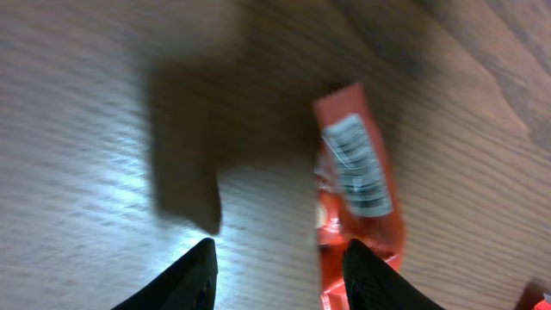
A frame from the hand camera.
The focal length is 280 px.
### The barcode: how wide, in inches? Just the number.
0.5

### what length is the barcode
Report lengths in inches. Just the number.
1.4

